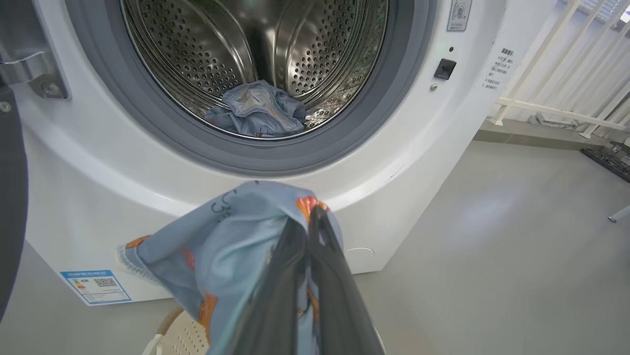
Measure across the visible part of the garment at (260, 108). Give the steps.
Physical span: about 13.1 cm
Endpoints: (224, 102), (305, 116)
Span in pixels = sqrt((305 - 224)^2 + (116 - 102)^2) = 82 px
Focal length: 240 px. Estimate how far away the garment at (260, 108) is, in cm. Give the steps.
Depth = focal length * physical span / span in pixels = 240 * 13.1 / 82 = 38.3 cm
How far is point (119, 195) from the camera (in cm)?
25.3
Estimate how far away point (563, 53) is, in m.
1.080
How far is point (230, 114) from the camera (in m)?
0.365
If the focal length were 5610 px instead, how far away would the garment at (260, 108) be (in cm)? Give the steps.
Depth = focal length * physical span / span in pixels = 5610 * 13.1 / 82 = 896.2 cm
